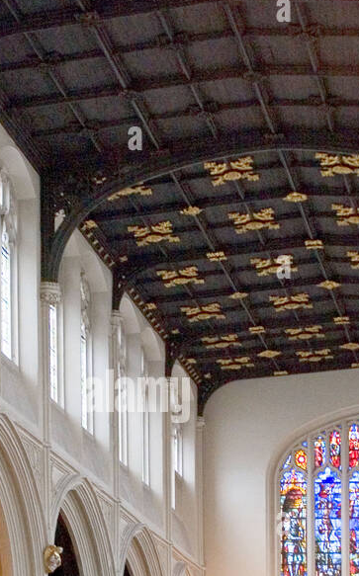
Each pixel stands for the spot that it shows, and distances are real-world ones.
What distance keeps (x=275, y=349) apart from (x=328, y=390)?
210cm

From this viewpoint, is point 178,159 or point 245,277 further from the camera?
point 245,277

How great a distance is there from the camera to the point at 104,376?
26650 mm

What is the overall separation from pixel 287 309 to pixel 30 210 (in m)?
8.02

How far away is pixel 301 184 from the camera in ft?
80.0

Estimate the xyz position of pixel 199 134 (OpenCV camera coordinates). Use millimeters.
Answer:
(259, -2015, 22744)

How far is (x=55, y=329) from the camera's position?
24307 mm

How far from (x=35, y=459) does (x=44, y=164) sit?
407 centimetres

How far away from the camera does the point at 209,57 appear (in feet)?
67.5

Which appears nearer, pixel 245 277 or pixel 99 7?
pixel 99 7

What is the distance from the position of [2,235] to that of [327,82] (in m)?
4.56

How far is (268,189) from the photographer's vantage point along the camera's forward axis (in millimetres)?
24613

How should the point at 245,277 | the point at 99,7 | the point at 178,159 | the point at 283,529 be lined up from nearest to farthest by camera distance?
the point at 99,7, the point at 178,159, the point at 245,277, the point at 283,529

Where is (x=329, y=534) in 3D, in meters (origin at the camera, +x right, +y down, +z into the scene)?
(2.97, 4.84, 33.28)

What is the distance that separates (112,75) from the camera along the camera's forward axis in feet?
68.9

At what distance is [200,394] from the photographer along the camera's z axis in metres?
34.2

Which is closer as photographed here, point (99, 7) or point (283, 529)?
point (99, 7)

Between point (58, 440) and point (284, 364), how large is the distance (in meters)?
10.8

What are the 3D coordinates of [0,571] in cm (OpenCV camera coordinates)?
(-229, 363, 2151)

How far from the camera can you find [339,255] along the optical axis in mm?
27137

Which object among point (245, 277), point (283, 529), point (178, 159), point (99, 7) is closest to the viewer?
point (99, 7)

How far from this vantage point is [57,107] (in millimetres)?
21844

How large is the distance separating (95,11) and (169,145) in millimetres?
4100
